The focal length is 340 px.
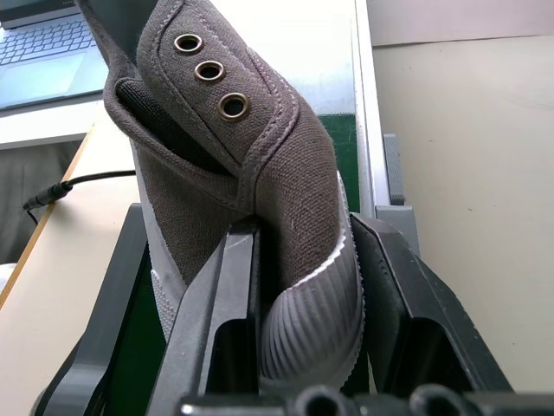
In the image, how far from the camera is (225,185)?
0.083 meters

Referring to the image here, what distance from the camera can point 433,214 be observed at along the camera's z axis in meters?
0.184

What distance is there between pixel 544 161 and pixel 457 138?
1.92 inches

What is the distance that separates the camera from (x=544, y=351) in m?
0.141

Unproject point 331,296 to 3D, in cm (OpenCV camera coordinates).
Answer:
(1.1, 1.7, 6.5)

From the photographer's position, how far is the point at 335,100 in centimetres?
14.6

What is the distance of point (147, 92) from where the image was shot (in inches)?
3.36

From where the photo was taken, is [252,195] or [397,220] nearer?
[252,195]

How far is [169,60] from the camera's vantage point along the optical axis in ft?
0.267

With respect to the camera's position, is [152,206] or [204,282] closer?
[204,282]

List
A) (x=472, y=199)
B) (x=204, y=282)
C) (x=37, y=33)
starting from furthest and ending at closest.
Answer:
(x=37, y=33)
(x=472, y=199)
(x=204, y=282)

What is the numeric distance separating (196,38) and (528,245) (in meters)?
0.179

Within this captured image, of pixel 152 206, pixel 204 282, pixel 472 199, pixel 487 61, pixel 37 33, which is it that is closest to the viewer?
pixel 204 282

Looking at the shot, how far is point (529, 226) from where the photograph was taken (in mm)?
173

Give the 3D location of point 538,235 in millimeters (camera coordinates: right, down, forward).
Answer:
(134, 13, 170)

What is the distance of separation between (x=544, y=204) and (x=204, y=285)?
0.196 meters

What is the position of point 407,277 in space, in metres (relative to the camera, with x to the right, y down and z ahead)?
(0.025, 0.013, 0.065)

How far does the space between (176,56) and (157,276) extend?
5.8cm

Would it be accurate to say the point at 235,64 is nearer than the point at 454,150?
Yes

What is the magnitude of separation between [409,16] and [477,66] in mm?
82

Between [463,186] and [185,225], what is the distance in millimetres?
165

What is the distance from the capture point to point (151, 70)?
8.1 centimetres

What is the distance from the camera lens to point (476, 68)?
24.5 cm
